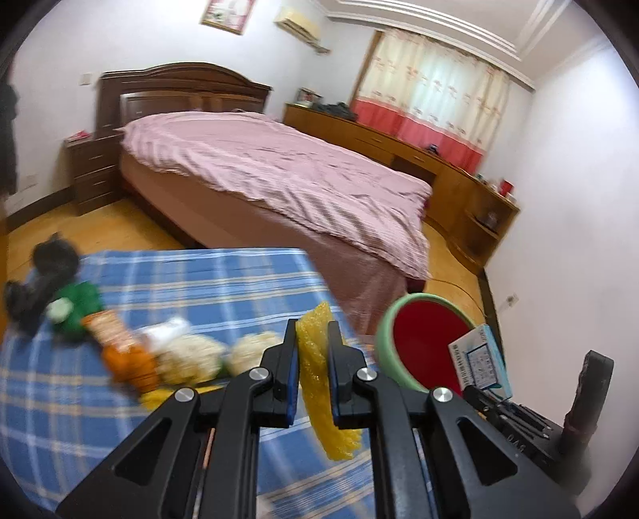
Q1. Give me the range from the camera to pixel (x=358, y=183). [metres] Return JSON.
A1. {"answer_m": 1.23}

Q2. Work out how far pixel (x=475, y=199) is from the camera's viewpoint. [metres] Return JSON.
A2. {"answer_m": 2.13}

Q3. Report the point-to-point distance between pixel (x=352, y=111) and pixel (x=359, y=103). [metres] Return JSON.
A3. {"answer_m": 0.15}

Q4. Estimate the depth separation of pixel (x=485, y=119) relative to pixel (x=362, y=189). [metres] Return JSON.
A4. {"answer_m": 1.02}

